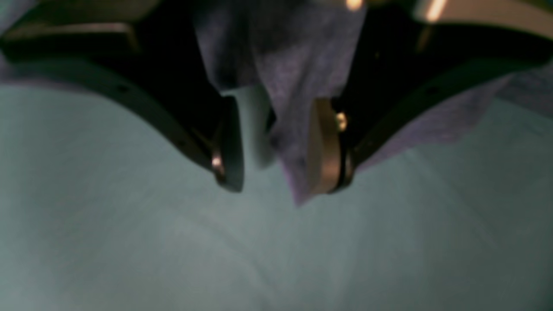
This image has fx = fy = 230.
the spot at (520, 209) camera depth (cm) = 23.9
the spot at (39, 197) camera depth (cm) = 10.1
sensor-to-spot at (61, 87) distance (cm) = 9.7
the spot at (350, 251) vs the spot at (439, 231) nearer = spot at (350, 251)
